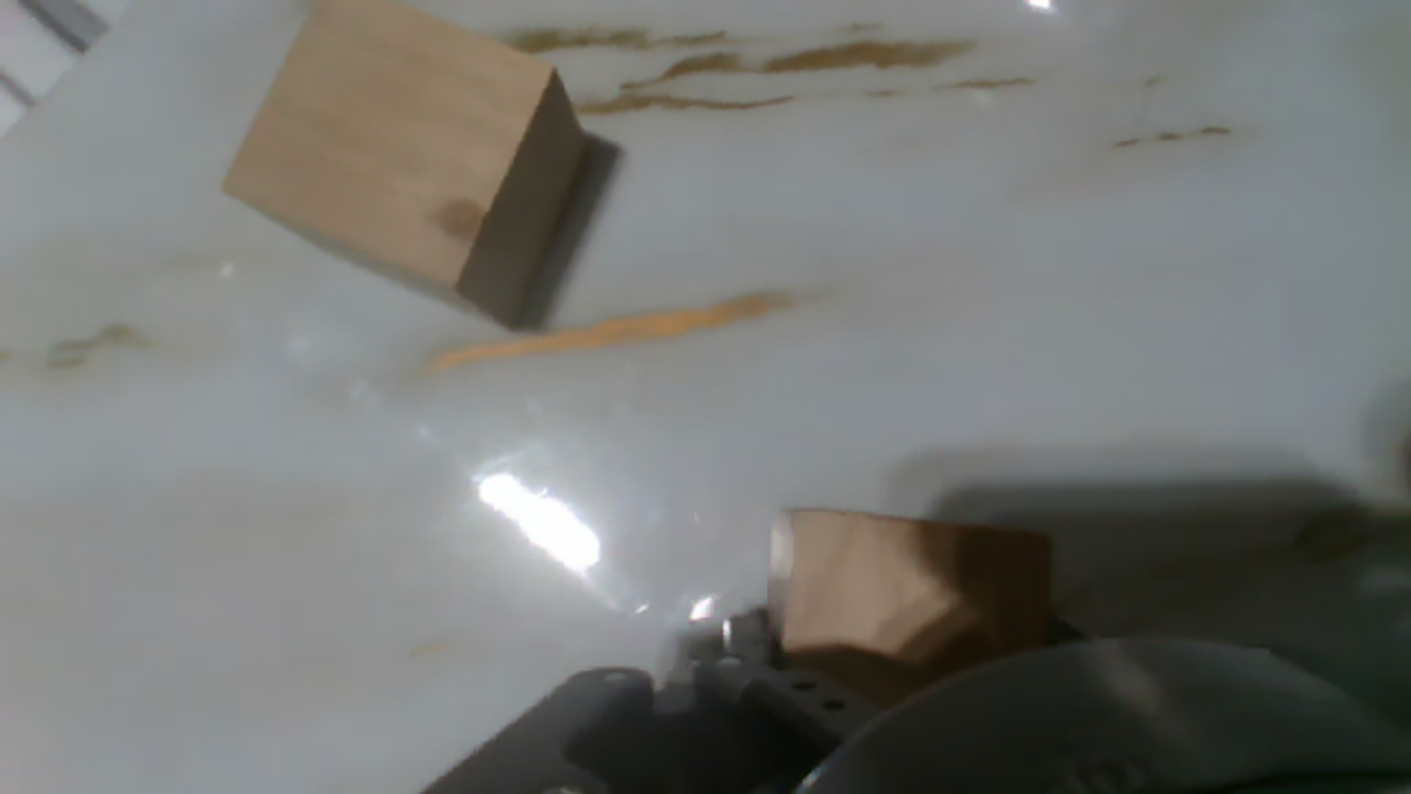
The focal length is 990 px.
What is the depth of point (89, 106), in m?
0.246
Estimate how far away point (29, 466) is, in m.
0.236
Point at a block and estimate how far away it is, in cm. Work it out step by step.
Position in the image: (408, 155)
Edge pixels: (276, 81), (560, 208)
Apparent span = sqrt((560 - 276)**2 + (208 - 81)**2) = 311 px
Actual span ~ 6.3 cm
Distance = focal length * actual span / apparent span = 990 * 6.3 / 311 = 20.1 cm
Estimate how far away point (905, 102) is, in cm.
24.4
